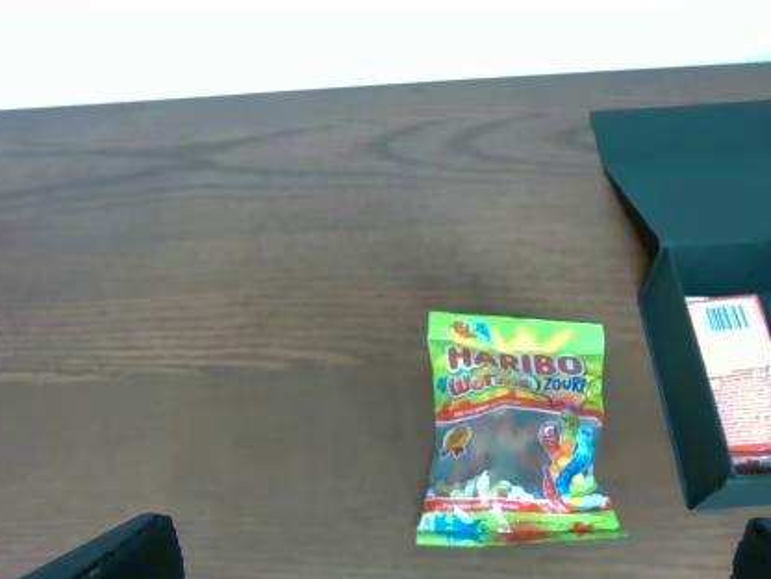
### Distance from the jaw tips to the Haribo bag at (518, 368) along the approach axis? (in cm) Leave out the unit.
33.3

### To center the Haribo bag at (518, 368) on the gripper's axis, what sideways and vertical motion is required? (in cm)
right by 5.1; down by 15.4

